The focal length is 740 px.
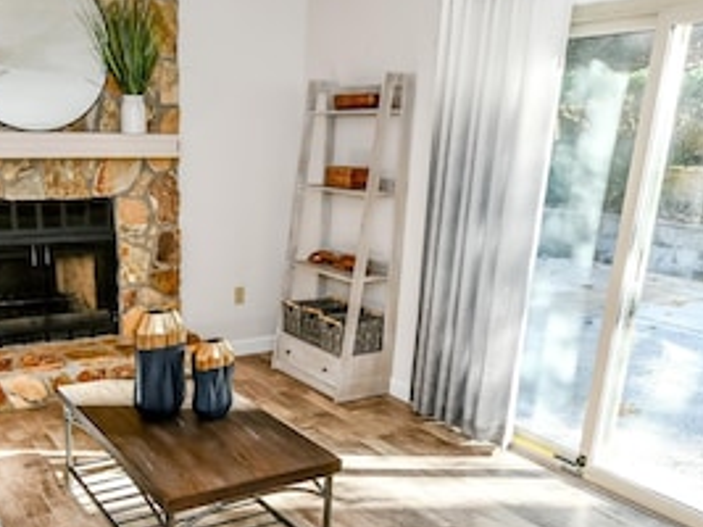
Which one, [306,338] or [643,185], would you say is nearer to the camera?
[643,185]

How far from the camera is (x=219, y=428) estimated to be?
8.39 feet

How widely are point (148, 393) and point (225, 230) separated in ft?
7.46

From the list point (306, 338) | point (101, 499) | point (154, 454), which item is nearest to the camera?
point (154, 454)

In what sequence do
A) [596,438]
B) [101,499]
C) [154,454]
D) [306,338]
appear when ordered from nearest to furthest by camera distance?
[154,454], [101,499], [596,438], [306,338]

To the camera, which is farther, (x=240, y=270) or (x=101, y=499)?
(x=240, y=270)

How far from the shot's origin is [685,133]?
311 centimetres

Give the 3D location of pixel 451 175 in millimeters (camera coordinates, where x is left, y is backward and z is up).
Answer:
(-453, -3771, 401)

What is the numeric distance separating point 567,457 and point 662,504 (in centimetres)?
48

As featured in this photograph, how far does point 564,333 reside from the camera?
3.61 metres

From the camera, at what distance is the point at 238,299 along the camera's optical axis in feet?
16.1

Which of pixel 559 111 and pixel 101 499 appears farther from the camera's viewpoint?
pixel 559 111

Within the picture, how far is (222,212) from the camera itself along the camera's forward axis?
4714 millimetres

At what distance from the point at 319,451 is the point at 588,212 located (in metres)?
1.73

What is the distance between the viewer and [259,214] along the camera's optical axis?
4.87 m

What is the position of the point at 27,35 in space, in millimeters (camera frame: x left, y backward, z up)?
(1686, -3822, 1158)

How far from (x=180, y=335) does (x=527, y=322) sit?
1767mm

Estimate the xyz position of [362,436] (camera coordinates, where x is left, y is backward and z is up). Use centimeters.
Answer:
(-4, -371, -88)

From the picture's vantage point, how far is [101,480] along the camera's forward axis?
3007 millimetres

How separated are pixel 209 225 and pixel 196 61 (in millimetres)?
956

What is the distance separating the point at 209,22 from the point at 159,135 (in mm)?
755

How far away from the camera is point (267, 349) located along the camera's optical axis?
5032 millimetres

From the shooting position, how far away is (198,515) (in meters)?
2.81
